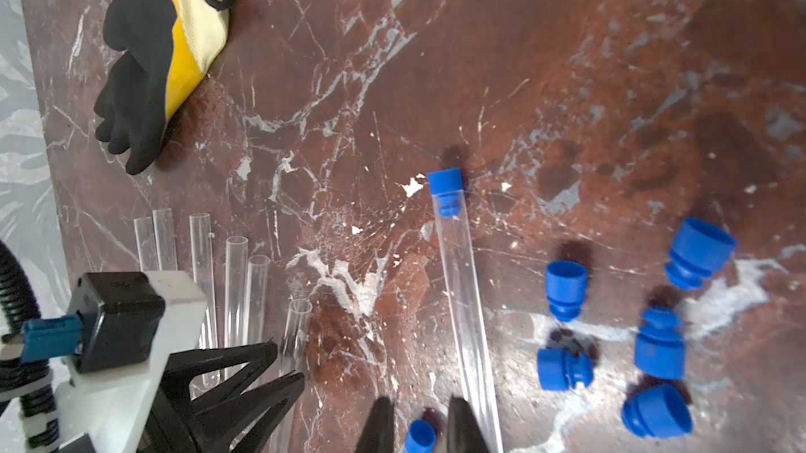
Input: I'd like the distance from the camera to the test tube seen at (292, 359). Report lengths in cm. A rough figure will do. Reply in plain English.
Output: The z-distance from the camera to the test tube seen at (292, 359) is 28 centimeters.
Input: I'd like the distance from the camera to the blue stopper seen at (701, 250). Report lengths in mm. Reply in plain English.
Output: Relative to the camera, the blue stopper seen at (701, 250) sits at a depth of 123 millimeters.
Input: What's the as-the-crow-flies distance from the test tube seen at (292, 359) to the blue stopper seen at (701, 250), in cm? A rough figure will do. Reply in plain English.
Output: The segment joining the test tube seen at (292, 359) and the blue stopper seen at (701, 250) has a length of 26 centimeters.
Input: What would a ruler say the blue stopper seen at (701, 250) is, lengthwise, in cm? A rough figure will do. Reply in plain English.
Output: Tip to tip, the blue stopper seen at (701, 250) measures about 2 centimeters.
